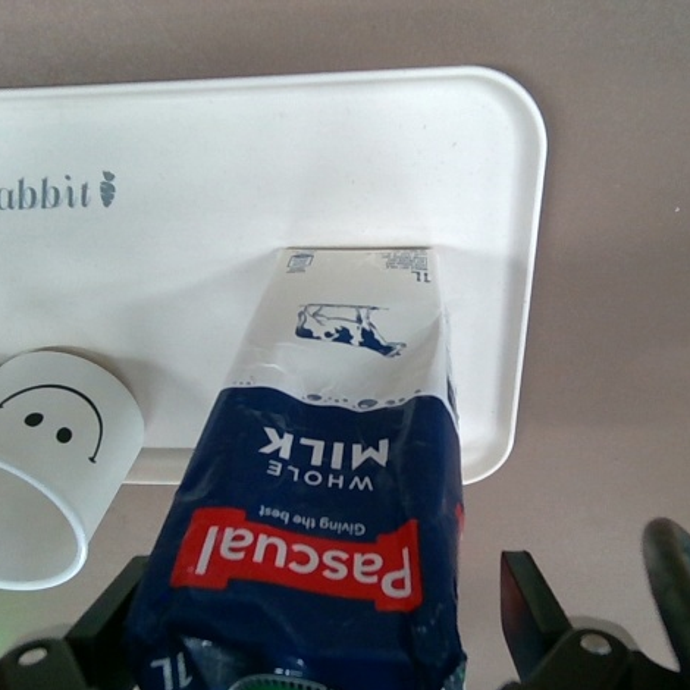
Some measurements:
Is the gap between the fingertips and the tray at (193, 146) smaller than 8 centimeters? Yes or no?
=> No.
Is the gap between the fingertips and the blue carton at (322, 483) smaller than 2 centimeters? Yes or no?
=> No.
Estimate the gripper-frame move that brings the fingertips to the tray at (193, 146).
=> Left by 6.6 centimeters; up by 14.1 centimeters; forward by 10.3 centimeters.
